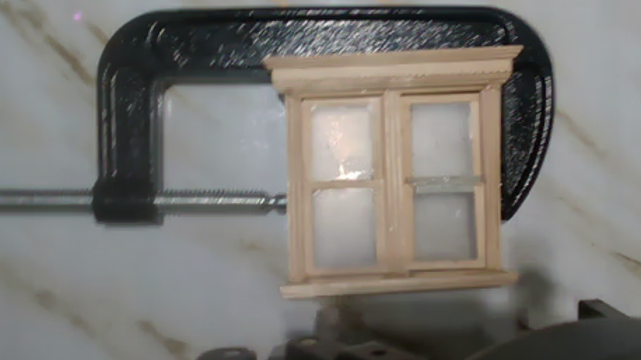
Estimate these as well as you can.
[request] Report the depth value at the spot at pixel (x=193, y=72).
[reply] Roughly 0.415 meters from the viewpoint.
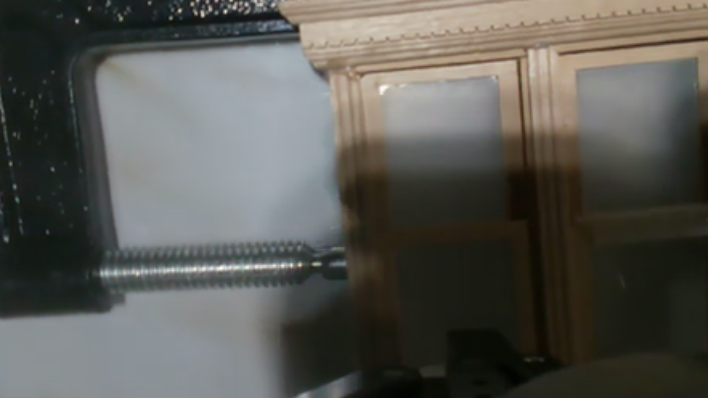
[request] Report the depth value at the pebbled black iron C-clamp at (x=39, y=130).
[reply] Roughly 0.247 meters from the viewpoint.
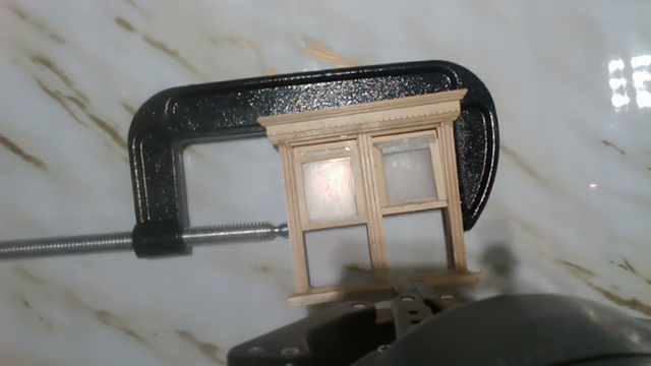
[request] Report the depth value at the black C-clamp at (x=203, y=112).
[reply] Roughly 0.372 meters from the viewpoint.
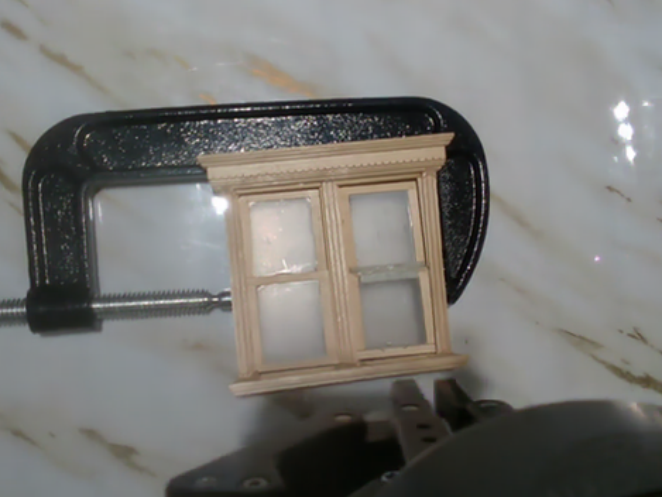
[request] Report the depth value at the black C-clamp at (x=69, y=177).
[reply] Roughly 0.397 meters from the viewpoint.
